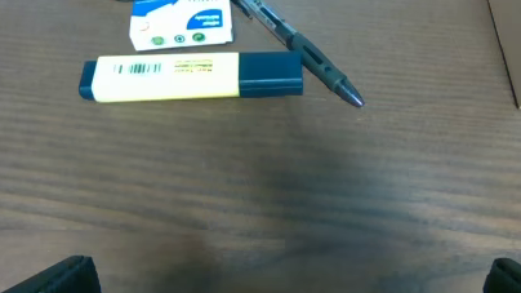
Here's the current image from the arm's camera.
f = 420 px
The span of the highlighter at (154, 78) from edge to edge is 25 millimeters.
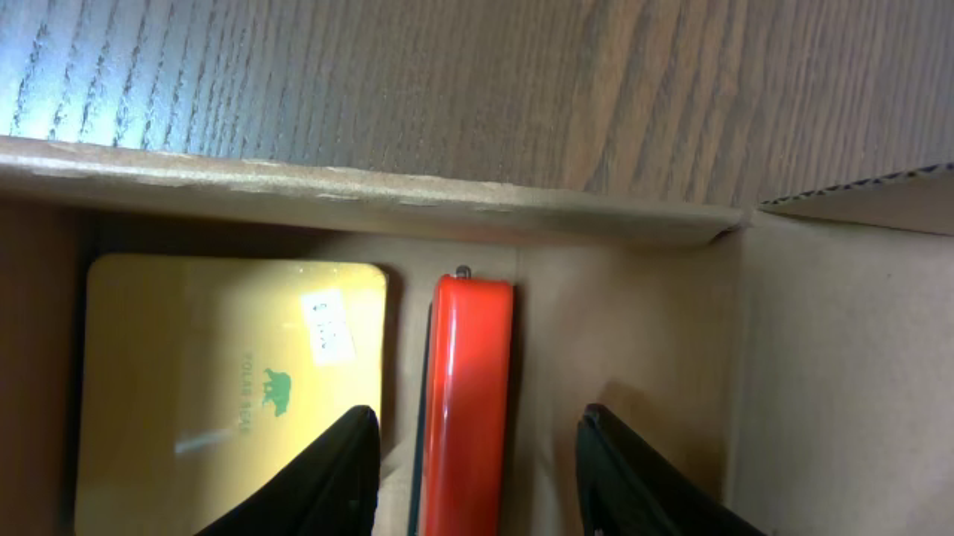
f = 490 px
The span of the paper sticker at (322, 304) from edge to edge is 11 millimeters.
